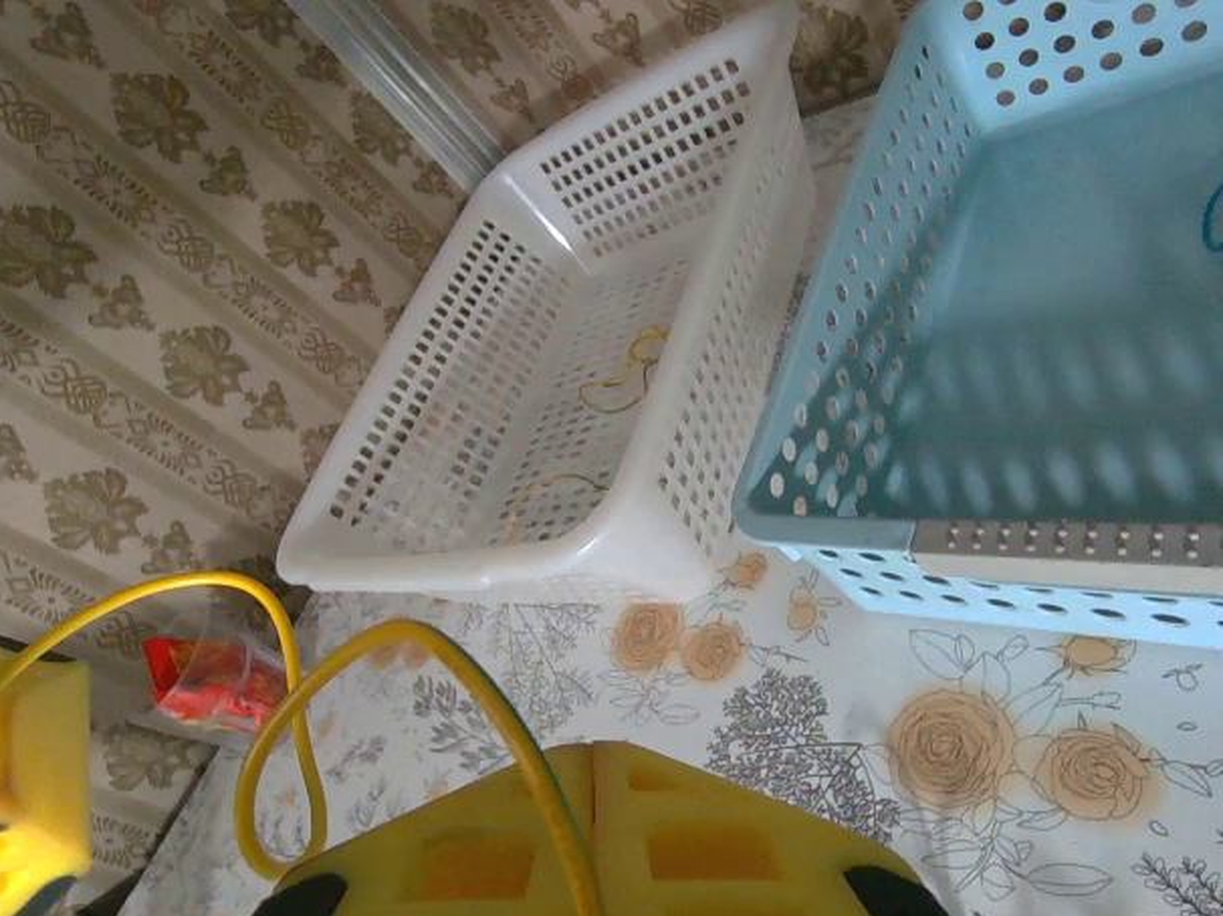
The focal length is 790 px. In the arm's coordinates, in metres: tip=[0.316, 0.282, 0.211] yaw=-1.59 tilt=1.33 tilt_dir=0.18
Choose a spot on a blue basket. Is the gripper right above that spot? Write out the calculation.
Blue basket: pixel (987, 444)
Spot straight below the gripper: below the image
Gap right in the image ≈ 0.054 m
Gap up in the image ≈ 0.189 m
Image right, in the arm's axes = (cos(yaw), sin(yaw)) = (cos(-1.59), sin(-1.59)) = (-0.019, -1.000)
Image up, in the arm's axes = (-sin(yaw), cos(yaw)) = (1.000, -0.019)
Move = gap right · image right + gap up · image up = 0.054 · (-0.019, -1.000) + 0.189 · (1.000, -0.019) = (0.188, -0.058) m
Goal = tip + move = (0.316, 0.282) + (0.188, -0.058) = (0.504, 0.224) m
Distance to move = √(0.188² + (-0.058)²) = 0.197 m
Lined up (within 0.02 m)? 0.197 ≥ 0.02, so no
